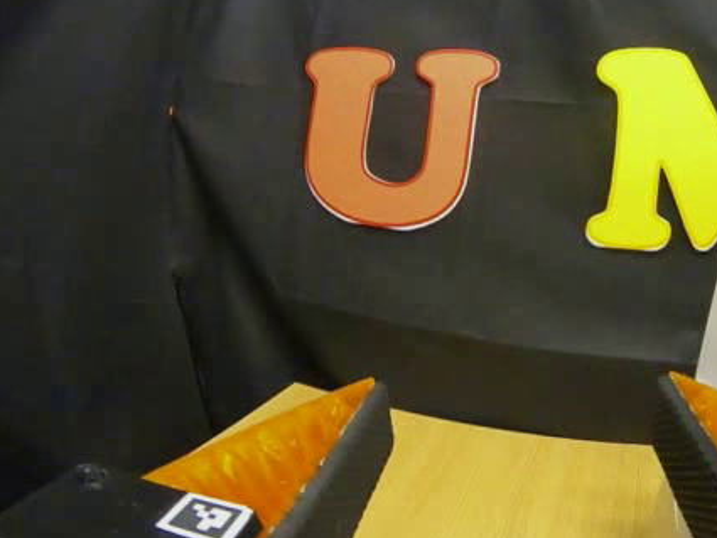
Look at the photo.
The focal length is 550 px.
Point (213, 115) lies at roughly 772 millimeters from the camera.
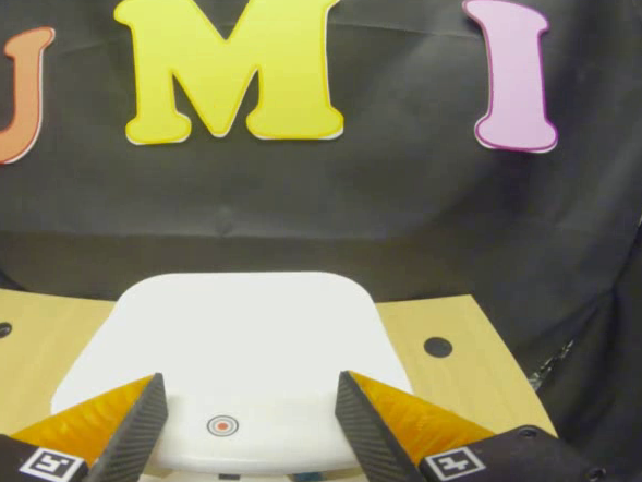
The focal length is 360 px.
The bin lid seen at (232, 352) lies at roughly 203 millimeters from the camera.
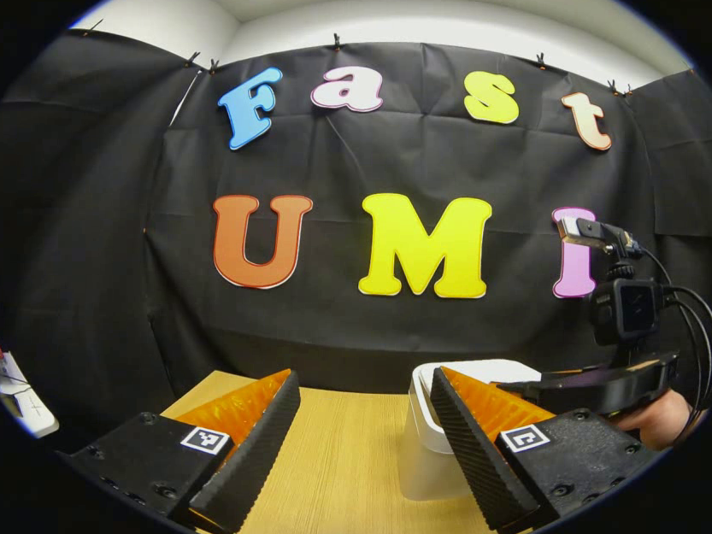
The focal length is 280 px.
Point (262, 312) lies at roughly 671 millimeters from the camera.
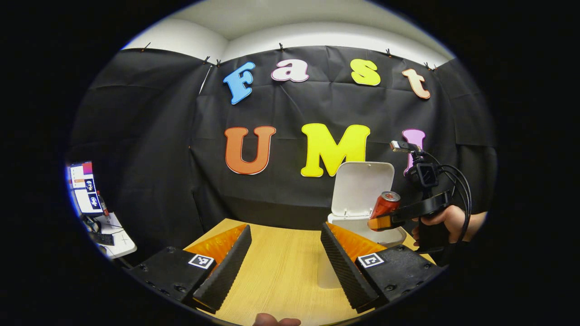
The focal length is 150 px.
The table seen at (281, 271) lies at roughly 359 millimeters from the camera.
